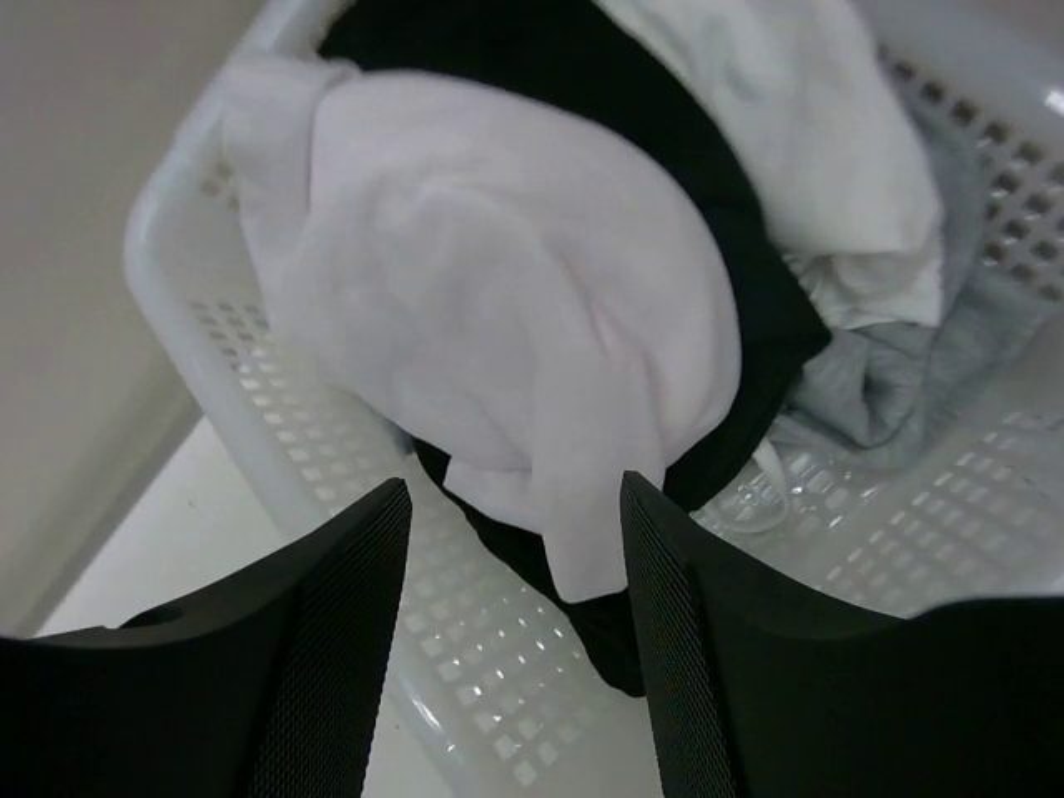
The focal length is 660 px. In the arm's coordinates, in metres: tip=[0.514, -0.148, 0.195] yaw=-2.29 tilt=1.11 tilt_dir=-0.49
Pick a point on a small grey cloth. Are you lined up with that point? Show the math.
Small grey cloth: pixel (873, 399)
Going straight down, the gripper lands at: (612, 499)
Offset right in the picture: about 0.079 m
Offset up in the picture: about 0.032 m
Picture right, in the arm's axes = (cos(yaw), sin(yaw)) = (cos(-2.29), sin(-2.29)) = (-0.659, -0.752)
Picture up, in the arm's axes = (-sin(yaw), cos(yaw)) = (0.752, -0.659)
Move = offset right * picture right + offset up * picture up = 0.079 * (-0.659, -0.752) + 0.032 * (0.752, -0.659) = (-0.028, -0.080) m
New position = tip + move = (0.514, -0.148) + (-0.028, -0.080) = (0.486, -0.228) m
Distance to move = sqrt((-0.028)^2 + (-0.080)^2) = 0.085 m
Lined up (within 0.02 m)? 0.085 >= 0.02, so no
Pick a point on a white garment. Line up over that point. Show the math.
White garment: pixel (486, 266)
Going straight down, the gripper lands at: (612, 499)
Offset right in the picture: about -0.022 m
Offset up in the picture: about 0.068 m
Picture right, in the arm's axes = (cos(yaw), sin(yaw)) = (cos(-2.29), sin(-2.29)) = (-0.659, -0.752)
Picture up, in the arm's axes = (-sin(yaw), cos(yaw)) = (0.752, -0.659)
Move = offset right * picture right + offset up * picture up = -0.022 * (-0.659, -0.752) + 0.068 * (0.752, -0.659) = (0.066, -0.028) m
New position = tip + move = (0.514, -0.148) + (0.066, -0.028) = (0.580, -0.176) m
Distance to move = sqrt(0.066^2 + (-0.028)^2) = 0.072 m
Lined up before moving (within 0.02 m)? 0.072 >= 0.02, so no
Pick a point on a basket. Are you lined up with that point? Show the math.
Basket: pixel (492, 682)
Going straight down, the gripper lands at: (612, 499)
Offset right in the picture: about -0.052 m
Offset up in the picture: about -0.063 m
Picture right, in the arm's axes = (cos(yaw), sin(yaw)) = (cos(-2.29), sin(-2.29)) = (-0.659, -0.752)
Picture up, in the arm's axes = (-sin(yaw), cos(yaw)) = (0.752, -0.659)
Move = offset right * picture right + offset up * picture up = -0.052 * (-0.659, -0.752) + (-0.063) * (0.752, -0.659) = (-0.013, 0.081) m
New position = tip + move = (0.514, -0.148) + (-0.013, 0.081) = (0.501, -0.067) m
Distance to move = sqrt((-0.013)^2 + 0.081^2) = 0.082 m
Lined up (within 0.02 m)? 0.082 >= 0.02, so no
